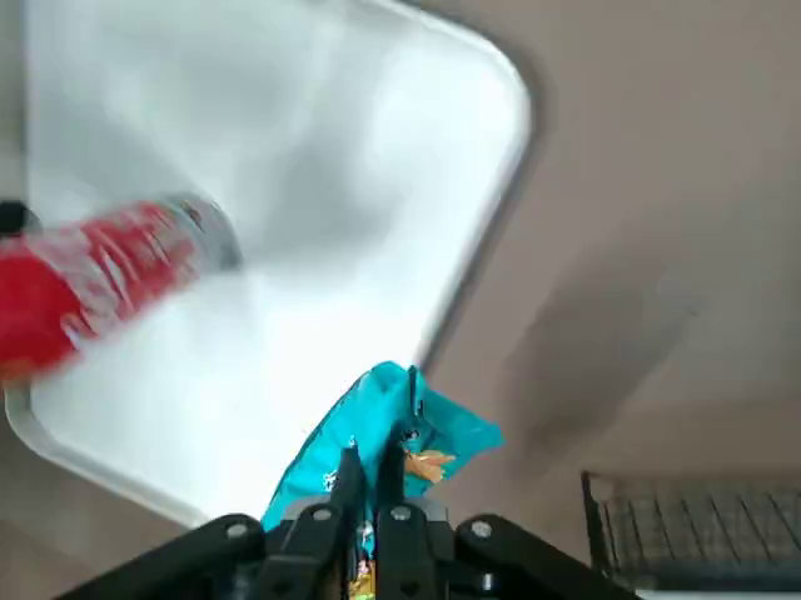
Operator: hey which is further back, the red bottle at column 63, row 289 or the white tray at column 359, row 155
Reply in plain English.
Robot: In terms of distance to the camera, between the red bottle at column 63, row 289 and the white tray at column 359, row 155 the larger belongs to the white tray.
